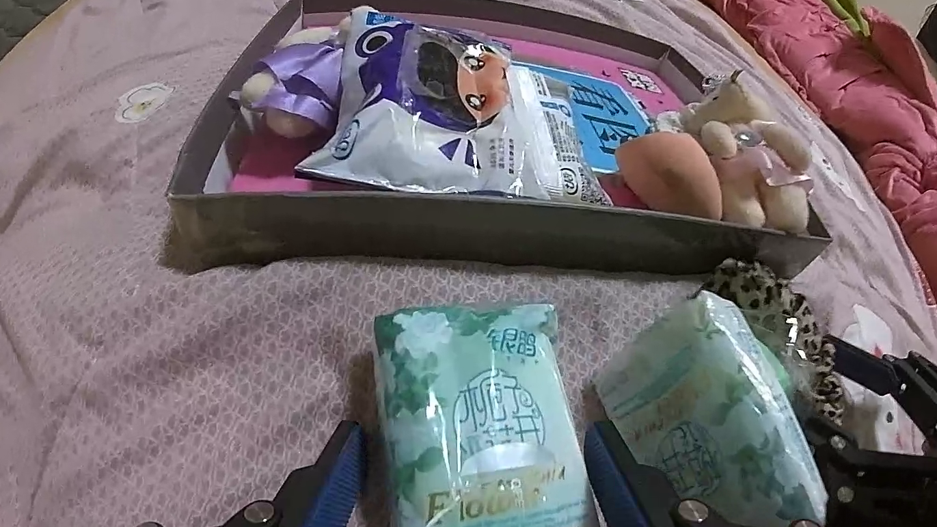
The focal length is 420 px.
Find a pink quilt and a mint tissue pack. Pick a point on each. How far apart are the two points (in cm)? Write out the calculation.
Pink quilt: pixel (785, 27), depth ≈ 52.0 cm
Mint tissue pack: pixel (489, 490), depth ≈ 9.0 cm
Offset in the image plane ≈ 88.1 cm
Depth offset = 52.0 - 9.0 = 43.0 cm
Straight-line distance = sqrt(offset in the image plane^2 + depth offset^2) = sqrt(88.1^2 + 43.0^2) = 98.0 cm
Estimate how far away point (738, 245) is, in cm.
15.6
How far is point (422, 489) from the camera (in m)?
0.089
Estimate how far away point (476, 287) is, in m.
0.136
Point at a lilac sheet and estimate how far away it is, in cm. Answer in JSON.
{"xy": [125, 379], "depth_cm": 9.3}
